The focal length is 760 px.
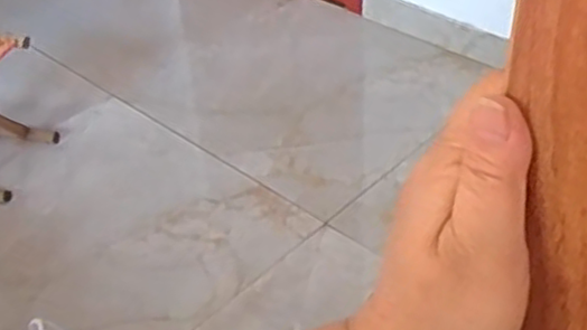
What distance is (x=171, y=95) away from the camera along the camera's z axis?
1.989 metres

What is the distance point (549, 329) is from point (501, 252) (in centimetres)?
5.3

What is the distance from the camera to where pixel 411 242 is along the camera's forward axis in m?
0.245

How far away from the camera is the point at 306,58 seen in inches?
79.91

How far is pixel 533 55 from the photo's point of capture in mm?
213

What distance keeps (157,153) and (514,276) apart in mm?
1582

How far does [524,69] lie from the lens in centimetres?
21.7

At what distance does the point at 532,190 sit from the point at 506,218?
0.015 meters

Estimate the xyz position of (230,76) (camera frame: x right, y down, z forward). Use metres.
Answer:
(-0.164, -0.232, 1.979)

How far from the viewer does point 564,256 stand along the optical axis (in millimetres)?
244

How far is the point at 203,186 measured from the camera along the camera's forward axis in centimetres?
172.1

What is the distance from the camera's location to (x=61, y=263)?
5.332 ft

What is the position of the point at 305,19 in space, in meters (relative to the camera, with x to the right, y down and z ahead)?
(0.036, -0.428, 2.209)

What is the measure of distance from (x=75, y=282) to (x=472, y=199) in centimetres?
134.9

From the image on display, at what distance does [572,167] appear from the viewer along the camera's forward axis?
0.733 ft

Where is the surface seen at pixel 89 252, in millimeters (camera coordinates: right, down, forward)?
(-429, 182, 1626)

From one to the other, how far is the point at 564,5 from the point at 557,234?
0.259ft
